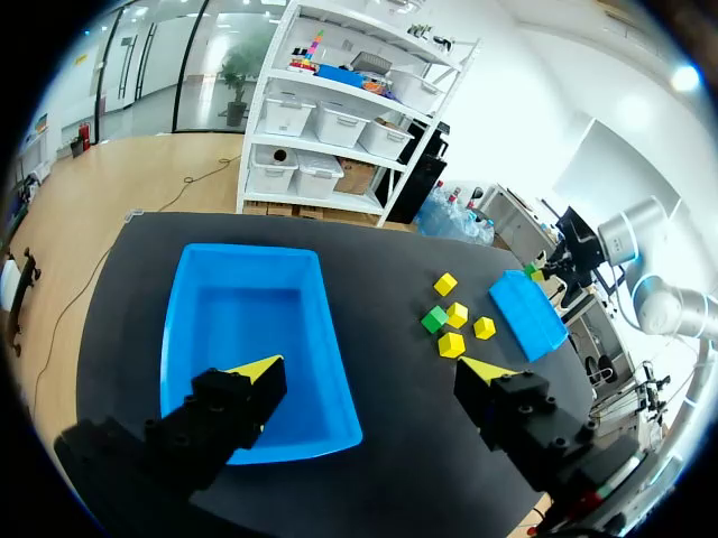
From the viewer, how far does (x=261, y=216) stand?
0.40m

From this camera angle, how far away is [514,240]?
2.68m

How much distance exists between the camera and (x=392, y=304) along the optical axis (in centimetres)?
38.6

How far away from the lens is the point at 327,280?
14.29 inches

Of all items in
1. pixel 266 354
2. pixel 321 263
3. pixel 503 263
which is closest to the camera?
pixel 266 354

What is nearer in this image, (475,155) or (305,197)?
(305,197)

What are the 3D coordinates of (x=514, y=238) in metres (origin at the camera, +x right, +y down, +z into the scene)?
(1.906, -0.473, 2.679)

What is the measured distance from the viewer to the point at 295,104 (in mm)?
1018

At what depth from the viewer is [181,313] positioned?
0.18 m

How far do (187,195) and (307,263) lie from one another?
5.466ft

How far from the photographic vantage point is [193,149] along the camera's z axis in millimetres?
1648

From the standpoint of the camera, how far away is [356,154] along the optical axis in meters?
1.36

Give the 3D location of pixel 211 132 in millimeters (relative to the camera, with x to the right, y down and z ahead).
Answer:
(-1927, -1719, 2004)

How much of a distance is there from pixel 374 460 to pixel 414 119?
207.4 centimetres

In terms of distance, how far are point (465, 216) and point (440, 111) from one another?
89.1 cm

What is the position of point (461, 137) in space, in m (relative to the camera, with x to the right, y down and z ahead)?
(0.934, -1.394, 1.986)

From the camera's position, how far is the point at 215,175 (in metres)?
1.53

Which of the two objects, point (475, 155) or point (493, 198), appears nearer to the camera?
point (475, 155)

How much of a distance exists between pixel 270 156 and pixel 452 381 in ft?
4.83

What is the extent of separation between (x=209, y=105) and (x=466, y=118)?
2.95 meters

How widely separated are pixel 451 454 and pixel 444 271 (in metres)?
0.38

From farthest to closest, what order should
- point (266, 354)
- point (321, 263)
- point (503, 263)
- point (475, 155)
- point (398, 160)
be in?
point (475, 155) > point (398, 160) > point (503, 263) > point (321, 263) > point (266, 354)

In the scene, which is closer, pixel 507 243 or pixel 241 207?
pixel 241 207
